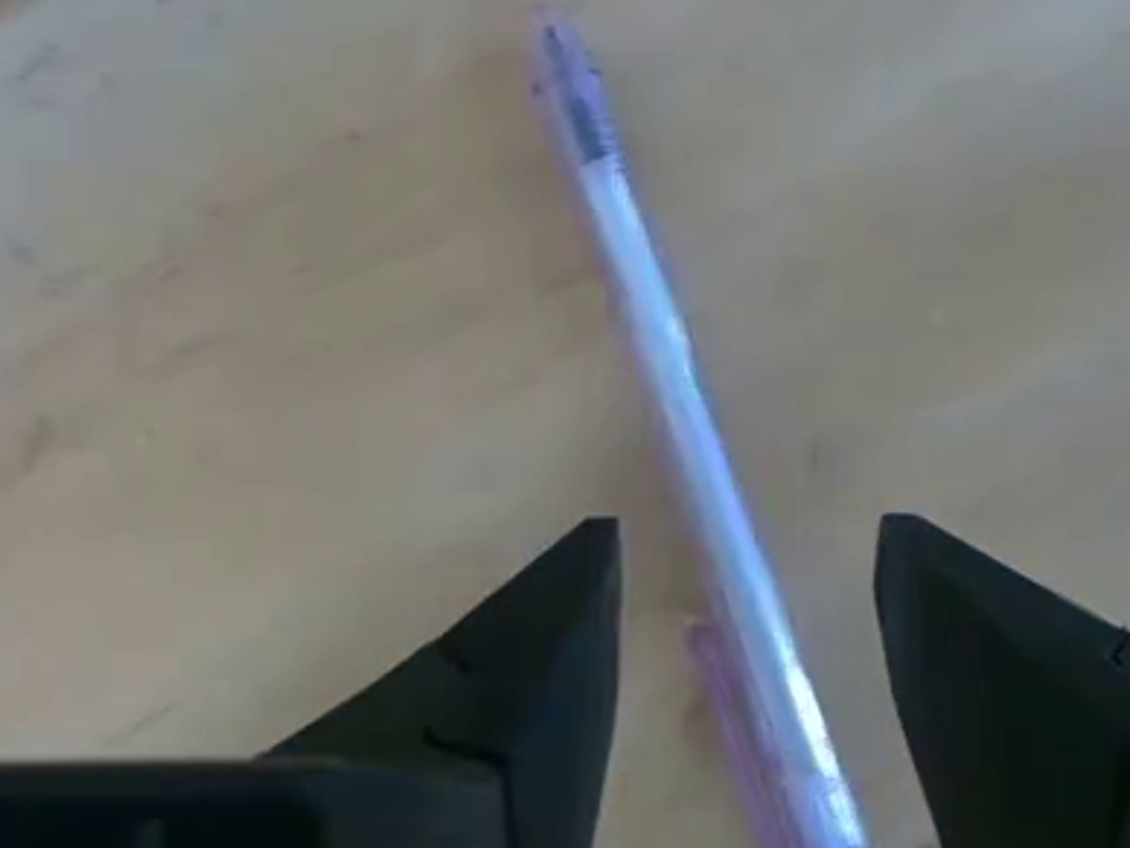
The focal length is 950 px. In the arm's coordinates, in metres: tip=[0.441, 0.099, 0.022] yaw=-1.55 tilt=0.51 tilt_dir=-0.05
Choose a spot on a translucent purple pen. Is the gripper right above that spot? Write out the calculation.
Translucent purple pen: at (677, 412)
Going straight down, the gripper lands at: (745, 563)
Error right in the picture ≈ -0.010 m
Error up in the picture ≈ 0.021 m
Picture right, in the arm's axes = (cos(yaw), sin(yaw)) = (cos(-1.55), sin(-1.55)) = (0.021, -1.000)
Picture up, in the arm's axes = (-sin(yaw), cos(yaw)) = (1.000, 0.021)
Move = error right × picture right + error up × picture up = -0.010 × (0.021, -1.000) + 0.021 × (1.000, 0.021) = (0.021, 0.010) m
Target = tip + move = (0.441, 0.099) + (0.021, 0.010) = (0.462, 0.109) m
Distance to move = √(0.021² + 0.010²) = 0.023 m
Lined up (within 0.02 m)? 0.023 ≥ 0.02, so no
